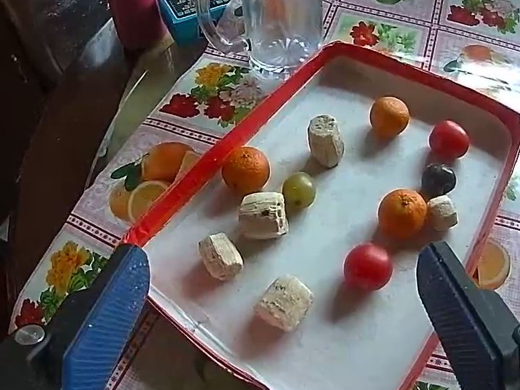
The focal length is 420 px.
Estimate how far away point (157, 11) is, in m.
0.516
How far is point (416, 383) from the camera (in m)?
0.218
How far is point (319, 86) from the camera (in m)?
0.410
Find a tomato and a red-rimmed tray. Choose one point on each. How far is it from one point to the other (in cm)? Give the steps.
Tomato: at (369, 265), depth ~ 25.1 cm
Red-rimmed tray: at (357, 351), depth ~ 23.6 cm
Offset in the image plane ~ 5.4 cm
Depth offset = 25.1 - 23.6 = 1.5 cm
Total distance = sqrt(offset in the image plane**2 + depth offset**2) = sqrt(5.4**2 + 1.5**2) = 5.6 cm
